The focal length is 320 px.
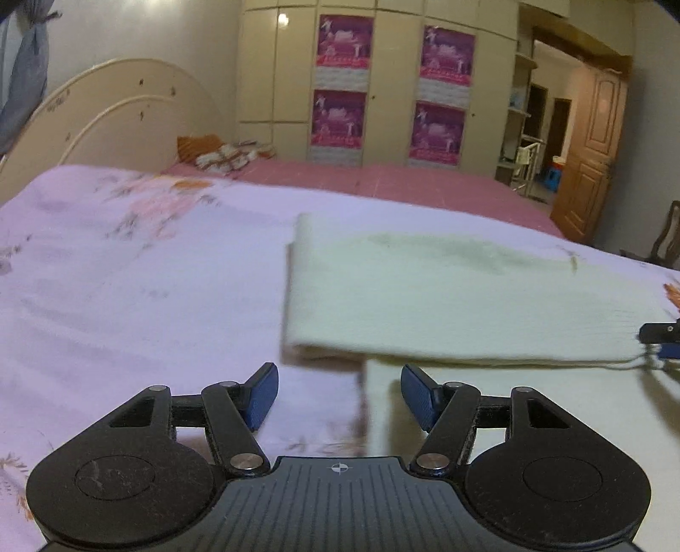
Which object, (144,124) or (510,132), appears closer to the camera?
(144,124)

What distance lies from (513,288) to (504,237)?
5.51 inches

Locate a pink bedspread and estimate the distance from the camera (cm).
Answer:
(383, 183), 136.1 cm

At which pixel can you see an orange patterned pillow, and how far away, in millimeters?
(197, 147), 1421 millimeters

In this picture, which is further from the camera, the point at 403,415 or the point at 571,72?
the point at 571,72

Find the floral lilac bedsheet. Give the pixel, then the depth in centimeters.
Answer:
(128, 276), 22.1 centimeters

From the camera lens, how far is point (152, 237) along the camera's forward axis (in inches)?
10.61

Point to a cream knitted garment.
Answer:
(446, 297)

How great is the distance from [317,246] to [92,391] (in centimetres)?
18.9

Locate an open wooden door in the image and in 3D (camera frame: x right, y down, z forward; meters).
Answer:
(591,149), at (2.325, -1.376, 2.039)

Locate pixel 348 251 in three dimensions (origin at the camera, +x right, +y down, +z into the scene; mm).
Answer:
(5, -34, 239)

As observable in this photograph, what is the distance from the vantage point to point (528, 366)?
172mm

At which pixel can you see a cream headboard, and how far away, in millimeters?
(115, 115), 841 millimeters

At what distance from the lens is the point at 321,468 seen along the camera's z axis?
0.061m

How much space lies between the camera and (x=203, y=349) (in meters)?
0.177

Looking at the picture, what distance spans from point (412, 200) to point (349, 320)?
1.134 metres

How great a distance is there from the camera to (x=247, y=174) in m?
1.519

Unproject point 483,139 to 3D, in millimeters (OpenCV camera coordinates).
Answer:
(1077, -1198, 2049)

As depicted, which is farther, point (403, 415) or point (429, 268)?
point (429, 268)

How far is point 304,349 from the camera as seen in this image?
168mm

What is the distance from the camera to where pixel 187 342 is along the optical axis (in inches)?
7.01

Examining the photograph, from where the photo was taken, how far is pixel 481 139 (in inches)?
80.70

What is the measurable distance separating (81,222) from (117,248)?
9.8 cm
